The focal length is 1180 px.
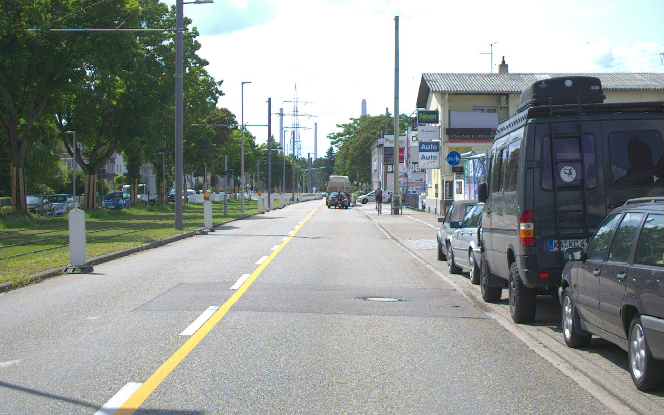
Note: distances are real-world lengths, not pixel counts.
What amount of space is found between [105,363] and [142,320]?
11.2 feet

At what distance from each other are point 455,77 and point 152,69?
18545mm

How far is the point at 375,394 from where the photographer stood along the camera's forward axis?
8843 millimetres

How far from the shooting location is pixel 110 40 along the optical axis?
180ft

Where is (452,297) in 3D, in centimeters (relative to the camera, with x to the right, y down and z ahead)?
(180, 137, 1736)

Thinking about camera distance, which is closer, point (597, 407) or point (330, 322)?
point (597, 407)

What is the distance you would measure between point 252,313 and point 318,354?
3.44 metres

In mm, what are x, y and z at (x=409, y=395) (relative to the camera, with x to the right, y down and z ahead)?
(594, 1419, 8821)

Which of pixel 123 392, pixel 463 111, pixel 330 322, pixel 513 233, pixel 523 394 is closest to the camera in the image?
pixel 123 392

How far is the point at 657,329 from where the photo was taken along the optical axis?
8622mm

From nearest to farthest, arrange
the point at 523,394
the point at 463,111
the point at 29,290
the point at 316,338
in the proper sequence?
the point at 523,394 → the point at 316,338 → the point at 29,290 → the point at 463,111

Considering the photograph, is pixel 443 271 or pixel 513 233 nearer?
pixel 513 233

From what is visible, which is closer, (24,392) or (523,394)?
(24,392)

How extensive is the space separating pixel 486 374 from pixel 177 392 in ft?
8.81

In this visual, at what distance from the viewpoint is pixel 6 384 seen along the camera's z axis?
8.86 metres

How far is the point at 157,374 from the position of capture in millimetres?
9263

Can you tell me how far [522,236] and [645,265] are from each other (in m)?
4.82

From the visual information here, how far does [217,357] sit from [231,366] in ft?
1.94

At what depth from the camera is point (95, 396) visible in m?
8.26

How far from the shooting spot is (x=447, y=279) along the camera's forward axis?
829 inches

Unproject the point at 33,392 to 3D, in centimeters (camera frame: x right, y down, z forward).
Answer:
(-215, 136, 858)

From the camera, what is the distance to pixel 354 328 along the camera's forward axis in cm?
1294

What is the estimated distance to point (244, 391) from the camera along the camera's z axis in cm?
862
